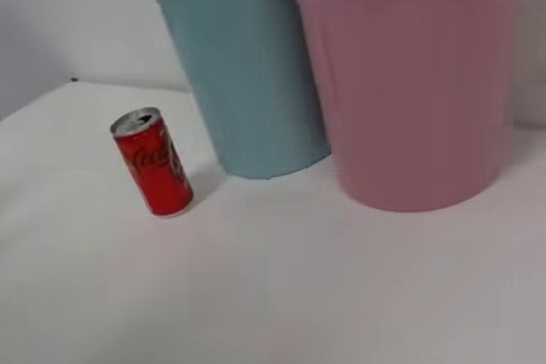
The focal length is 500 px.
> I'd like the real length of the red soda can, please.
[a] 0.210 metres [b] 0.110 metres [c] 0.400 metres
[b] 0.110 metres
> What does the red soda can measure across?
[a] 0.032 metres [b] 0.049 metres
[b] 0.049 metres
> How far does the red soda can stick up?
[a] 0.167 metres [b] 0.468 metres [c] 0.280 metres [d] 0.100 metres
[d] 0.100 metres
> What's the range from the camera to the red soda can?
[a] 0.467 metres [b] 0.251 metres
[a] 0.467 metres
